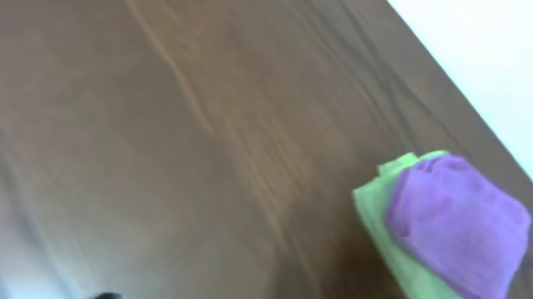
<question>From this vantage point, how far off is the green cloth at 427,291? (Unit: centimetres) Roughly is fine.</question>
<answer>35 centimetres</answer>
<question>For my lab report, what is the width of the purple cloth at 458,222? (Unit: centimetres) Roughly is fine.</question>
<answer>14 centimetres</answer>
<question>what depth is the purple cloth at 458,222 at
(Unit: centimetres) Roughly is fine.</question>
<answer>32 centimetres</answer>
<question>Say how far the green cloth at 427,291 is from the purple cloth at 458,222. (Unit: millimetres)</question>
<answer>78 millimetres</answer>
